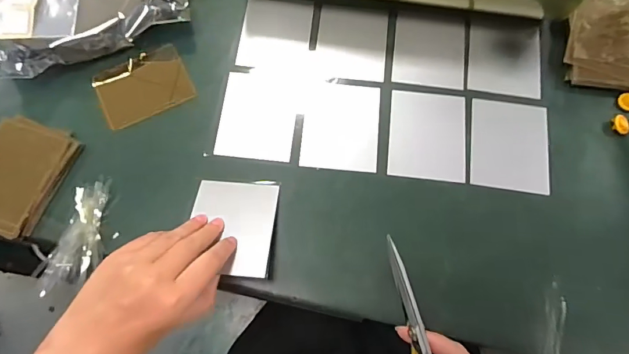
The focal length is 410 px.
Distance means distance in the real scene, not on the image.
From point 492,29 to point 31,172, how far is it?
51.7 cm

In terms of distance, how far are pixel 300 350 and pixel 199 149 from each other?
10.31 inches

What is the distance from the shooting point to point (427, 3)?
0.489 m

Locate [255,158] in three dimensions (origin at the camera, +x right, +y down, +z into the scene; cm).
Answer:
(-6.2, -1.9, 43.3)

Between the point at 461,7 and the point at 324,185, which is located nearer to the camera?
the point at 324,185

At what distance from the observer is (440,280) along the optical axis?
40.2cm

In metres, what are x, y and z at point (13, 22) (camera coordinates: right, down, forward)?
(-0.316, -0.162, 0.435)

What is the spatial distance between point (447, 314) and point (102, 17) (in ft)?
1.521

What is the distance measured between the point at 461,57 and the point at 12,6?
48.9 cm

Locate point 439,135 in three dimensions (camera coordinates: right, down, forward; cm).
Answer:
(13.5, -4.4, 44.6)

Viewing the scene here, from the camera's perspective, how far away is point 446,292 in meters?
0.399

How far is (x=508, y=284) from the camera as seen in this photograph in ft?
1.273

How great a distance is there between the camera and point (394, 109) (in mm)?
447

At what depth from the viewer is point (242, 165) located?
0.430 metres

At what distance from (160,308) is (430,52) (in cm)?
38.2

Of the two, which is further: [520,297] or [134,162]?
[134,162]

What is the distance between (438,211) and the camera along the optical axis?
0.413 metres

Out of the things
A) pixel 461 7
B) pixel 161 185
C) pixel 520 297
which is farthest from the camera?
pixel 461 7

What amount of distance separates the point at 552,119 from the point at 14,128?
1.837 feet

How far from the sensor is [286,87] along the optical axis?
0.461 meters

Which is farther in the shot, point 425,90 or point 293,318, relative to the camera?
point 293,318

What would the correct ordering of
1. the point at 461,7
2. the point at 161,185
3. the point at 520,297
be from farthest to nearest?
the point at 461,7 > the point at 161,185 > the point at 520,297

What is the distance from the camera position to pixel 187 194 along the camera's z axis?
1.364 ft
